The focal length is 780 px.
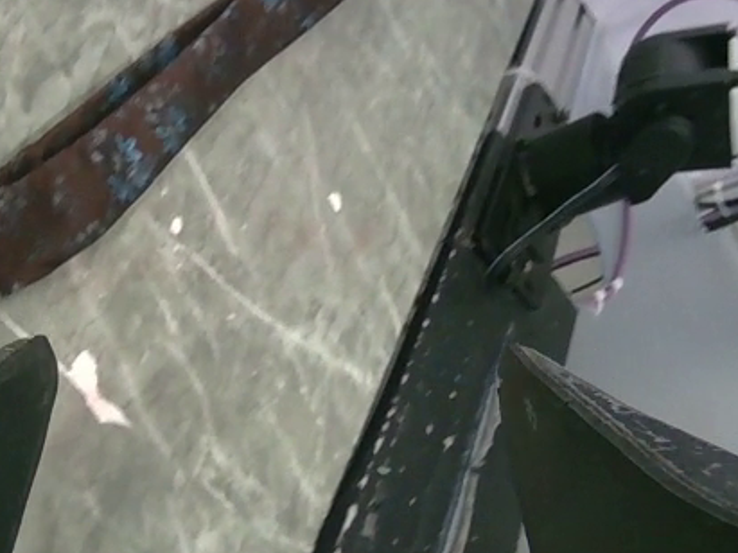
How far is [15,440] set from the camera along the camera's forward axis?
0.412 ft

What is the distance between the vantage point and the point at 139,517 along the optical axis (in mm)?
282

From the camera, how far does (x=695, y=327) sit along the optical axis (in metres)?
0.74

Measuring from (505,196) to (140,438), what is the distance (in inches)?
12.49

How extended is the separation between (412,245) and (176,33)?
6.95 inches

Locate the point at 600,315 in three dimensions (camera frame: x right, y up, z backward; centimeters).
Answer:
(17.3, -2.9, -60.1)

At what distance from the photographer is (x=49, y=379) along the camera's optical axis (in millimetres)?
145

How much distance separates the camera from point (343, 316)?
395mm

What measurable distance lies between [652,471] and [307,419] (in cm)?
27.7

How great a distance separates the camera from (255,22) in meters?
0.39

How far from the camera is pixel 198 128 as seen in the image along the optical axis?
341mm

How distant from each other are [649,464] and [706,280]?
764 millimetres

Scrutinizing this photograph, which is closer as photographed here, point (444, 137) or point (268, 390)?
point (268, 390)

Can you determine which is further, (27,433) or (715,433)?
(715,433)

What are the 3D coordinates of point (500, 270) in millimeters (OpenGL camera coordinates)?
(82, 4, -500)

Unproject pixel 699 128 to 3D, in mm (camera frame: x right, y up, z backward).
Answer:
(192, 87, -469)

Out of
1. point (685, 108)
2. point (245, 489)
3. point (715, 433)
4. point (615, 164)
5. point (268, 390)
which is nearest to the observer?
point (245, 489)

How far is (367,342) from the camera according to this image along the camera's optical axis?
40.1 cm

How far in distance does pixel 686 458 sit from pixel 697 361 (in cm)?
67.7

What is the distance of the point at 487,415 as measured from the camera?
451 millimetres

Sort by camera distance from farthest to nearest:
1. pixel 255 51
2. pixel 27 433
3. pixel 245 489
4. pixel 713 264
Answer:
1. pixel 713 264
2. pixel 255 51
3. pixel 245 489
4. pixel 27 433

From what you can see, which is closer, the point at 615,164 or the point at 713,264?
the point at 615,164
